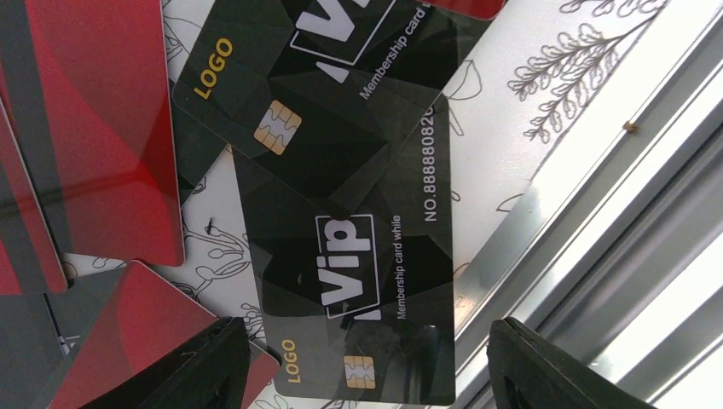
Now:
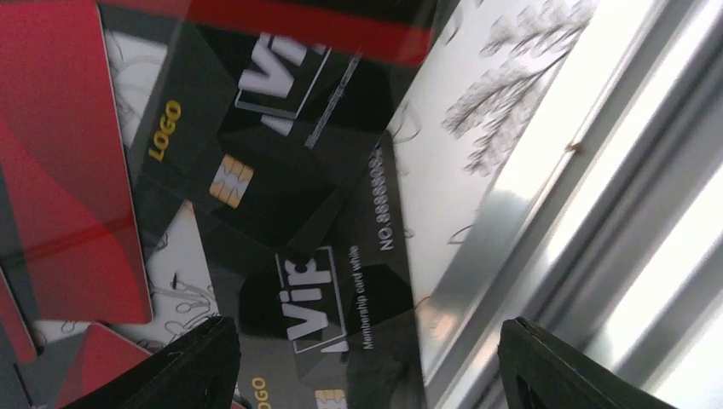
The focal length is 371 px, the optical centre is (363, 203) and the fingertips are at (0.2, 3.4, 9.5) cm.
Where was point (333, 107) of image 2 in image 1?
[394, 57]
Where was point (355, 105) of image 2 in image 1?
[418, 56]
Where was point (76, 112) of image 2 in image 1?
[122, 41]
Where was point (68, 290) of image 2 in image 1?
[102, 227]
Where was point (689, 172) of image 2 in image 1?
out of view
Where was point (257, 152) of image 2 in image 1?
[308, 100]
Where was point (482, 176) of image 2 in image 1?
[543, 143]
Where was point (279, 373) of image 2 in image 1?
[309, 337]
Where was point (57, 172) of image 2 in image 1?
[99, 104]
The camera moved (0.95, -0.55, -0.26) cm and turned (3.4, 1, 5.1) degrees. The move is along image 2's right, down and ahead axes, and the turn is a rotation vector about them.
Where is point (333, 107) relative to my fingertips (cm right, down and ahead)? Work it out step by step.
Match in image 1: (394, 57)
Lens distortion: small
Corrected for the turn = (394, 57) rotated by (-3.4, -1, -5.1) degrees = (375, 80)
Shift in x = 375 - 333 = 42 px
Pixels from centre = 375 - 363 = 12 px
Depth = (focal length * move right - pixels from centre * move ahead) / shift = (371 * 0.95 - 12 * (-0.26)) / 42 = (352.45 - (-3.12)) / 42 = 355.57 / 42 = 8.5 cm
Right of the camera = (x - centre x) * depth / focal length = (333 - 363) * 8.5 / 371 = -0.7 cm
Down from the camera = (y - centre y) * depth / focal length = (107 - 203) * 8.5 / 371 = -2.2 cm
Offset = (right, down, depth) - fingertips = (-0.7, -2.2, 8.5) - (0.2, 3.4, 9.5) = (-0.9, -5.6, -1.0) cm
Between the fingers? no
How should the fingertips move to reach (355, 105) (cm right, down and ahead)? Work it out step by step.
Match in image 1: (418, 56)
Lens distortion: small
Corrected for the turn = (418, 56) rotated by (-3.4, -1, -5.1) degrees = (398, 77)
Shift in x = 398 - 355 = 43 px
Pixels from centre = 398 - 363 = 35 px
Depth = (focal length * move right - pixels from centre * move ahead) / shift = (371 * 0.95 - 35 * (-0.26)) / 43 = (352.45 - (-9.1)) / 43 = 361.55 / 43 = 8.4 cm
Right of the camera = (x - centre x) * depth / focal length = (355 - 363) * 8.4 / 371 = -0.2 cm
Down from the camera = (y - centre y) * depth / focal length = (105 - 203) * 8.4 / 371 = -2.2 cm
Offset = (right, down, depth) - fingertips = (-0.2, -2.2, 8.4) - (0.2, 3.4, 9.5) = (-0.4, -5.6, -1.1) cm
Between the fingers? no
